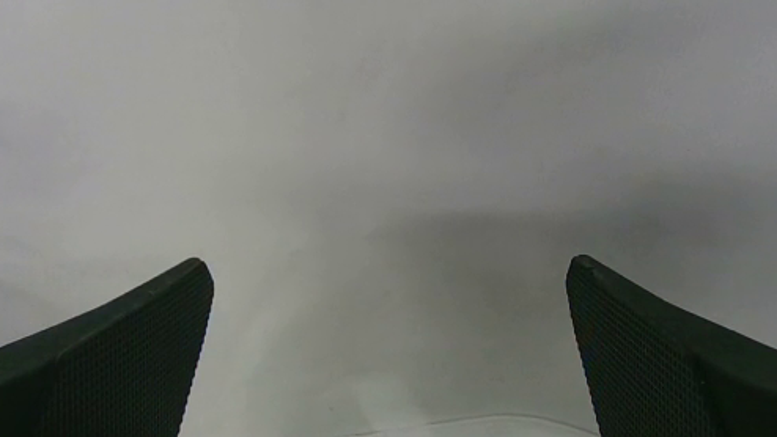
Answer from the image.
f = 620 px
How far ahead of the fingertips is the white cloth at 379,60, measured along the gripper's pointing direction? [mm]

81 mm

